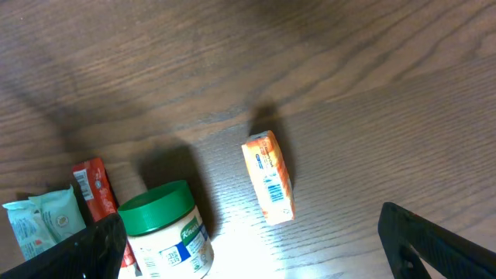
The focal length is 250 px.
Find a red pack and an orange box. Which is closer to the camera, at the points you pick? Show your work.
Red pack: at (88, 171), depth ≈ 26.6 cm
Orange box: at (264, 160), depth ≈ 20.6 cm
Comparison: 20.6 < 26.6
Answer: orange box
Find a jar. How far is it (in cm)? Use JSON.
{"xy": [167, 236], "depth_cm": 20.9}
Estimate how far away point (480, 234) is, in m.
0.254
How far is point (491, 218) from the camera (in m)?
0.251
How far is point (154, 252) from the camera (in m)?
0.208
